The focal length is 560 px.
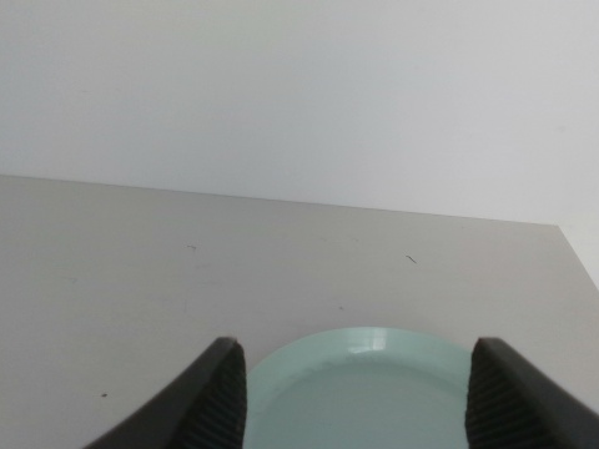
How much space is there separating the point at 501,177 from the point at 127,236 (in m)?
0.406

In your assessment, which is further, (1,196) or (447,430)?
(1,196)

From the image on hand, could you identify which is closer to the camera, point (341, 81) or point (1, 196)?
point (341, 81)

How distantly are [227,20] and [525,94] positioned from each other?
32.1cm

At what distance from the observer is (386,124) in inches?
24.32

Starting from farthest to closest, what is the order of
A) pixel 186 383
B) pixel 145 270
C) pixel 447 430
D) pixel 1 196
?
1. pixel 1 196
2. pixel 145 270
3. pixel 447 430
4. pixel 186 383

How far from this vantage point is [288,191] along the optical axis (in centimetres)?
67.1

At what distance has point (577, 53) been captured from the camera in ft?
1.830

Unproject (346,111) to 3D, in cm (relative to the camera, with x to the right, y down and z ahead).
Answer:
(5.1, -12.4, 61.7)

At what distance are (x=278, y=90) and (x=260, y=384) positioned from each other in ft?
1.163

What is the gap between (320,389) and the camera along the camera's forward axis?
1.224 ft

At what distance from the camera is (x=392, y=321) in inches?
18.16

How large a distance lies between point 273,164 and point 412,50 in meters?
0.199

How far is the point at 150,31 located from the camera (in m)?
0.610

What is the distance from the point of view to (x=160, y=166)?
68.0cm

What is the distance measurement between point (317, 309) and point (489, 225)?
0.269m

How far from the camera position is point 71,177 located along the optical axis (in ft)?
2.308

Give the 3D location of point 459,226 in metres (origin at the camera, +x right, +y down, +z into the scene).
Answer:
(0.181, 0.002, 0.628)

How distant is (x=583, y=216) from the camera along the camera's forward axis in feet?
2.076

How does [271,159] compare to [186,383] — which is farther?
[271,159]

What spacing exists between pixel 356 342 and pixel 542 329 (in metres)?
0.167

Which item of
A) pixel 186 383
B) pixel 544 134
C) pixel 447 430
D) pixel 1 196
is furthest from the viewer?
pixel 1 196

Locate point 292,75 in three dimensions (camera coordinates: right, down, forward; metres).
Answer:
(-0.007, -0.160, 0.608)
